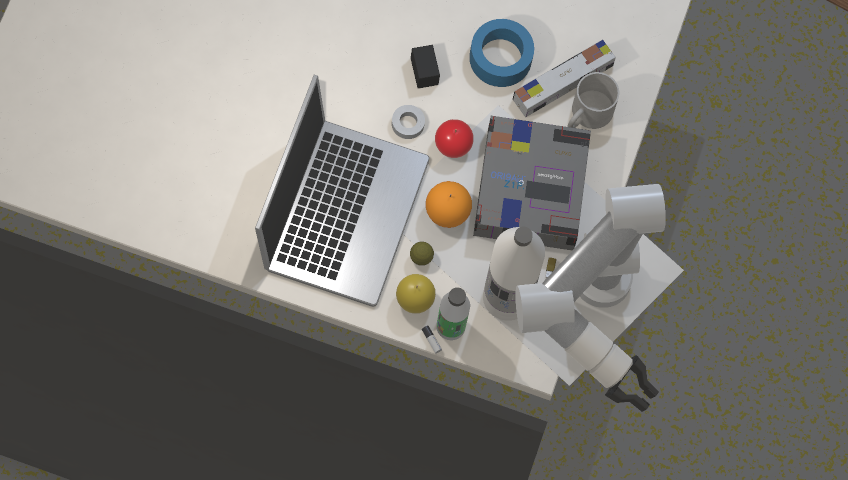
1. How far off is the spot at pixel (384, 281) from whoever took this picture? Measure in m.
5.15
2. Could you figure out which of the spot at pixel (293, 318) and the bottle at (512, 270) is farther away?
spot at pixel (293, 318)
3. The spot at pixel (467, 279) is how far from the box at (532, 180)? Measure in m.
0.21
